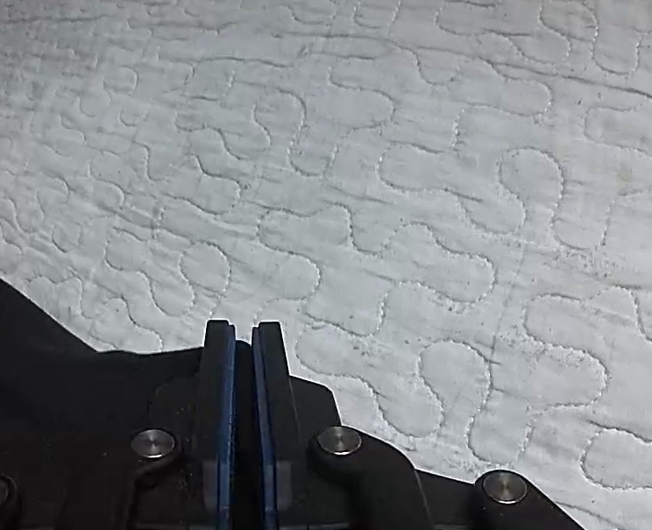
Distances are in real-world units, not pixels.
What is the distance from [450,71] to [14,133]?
234mm

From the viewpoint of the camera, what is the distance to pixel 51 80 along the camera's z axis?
0.863 feet

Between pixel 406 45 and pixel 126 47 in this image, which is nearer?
pixel 406 45

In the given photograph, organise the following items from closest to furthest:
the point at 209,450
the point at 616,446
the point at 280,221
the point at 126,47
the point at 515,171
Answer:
the point at 209,450, the point at 616,446, the point at 515,171, the point at 280,221, the point at 126,47

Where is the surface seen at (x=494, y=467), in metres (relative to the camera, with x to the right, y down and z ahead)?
(0.049, 0.057, 0.140)

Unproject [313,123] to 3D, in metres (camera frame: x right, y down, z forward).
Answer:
(-0.004, -0.051, 0.192)

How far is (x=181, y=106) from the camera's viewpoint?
218 millimetres

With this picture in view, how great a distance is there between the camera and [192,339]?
7.18 inches

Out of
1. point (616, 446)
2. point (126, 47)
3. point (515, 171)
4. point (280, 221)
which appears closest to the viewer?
point (616, 446)

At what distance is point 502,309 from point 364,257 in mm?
47

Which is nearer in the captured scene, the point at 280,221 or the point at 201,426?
the point at 201,426

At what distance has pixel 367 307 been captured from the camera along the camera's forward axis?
0.548ft

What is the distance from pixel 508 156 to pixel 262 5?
0.434ft

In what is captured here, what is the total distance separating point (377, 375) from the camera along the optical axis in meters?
0.160

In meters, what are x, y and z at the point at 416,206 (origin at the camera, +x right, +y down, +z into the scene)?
(0.029, -0.018, 0.171)

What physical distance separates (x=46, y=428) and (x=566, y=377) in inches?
6.62

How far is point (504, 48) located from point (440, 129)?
0.131ft

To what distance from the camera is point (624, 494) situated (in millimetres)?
124

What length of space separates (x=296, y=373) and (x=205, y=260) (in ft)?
0.181

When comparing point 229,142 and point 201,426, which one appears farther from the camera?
point 229,142

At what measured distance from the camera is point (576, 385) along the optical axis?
0.138m

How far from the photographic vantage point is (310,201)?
184mm

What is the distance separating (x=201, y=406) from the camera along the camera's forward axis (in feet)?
0.299
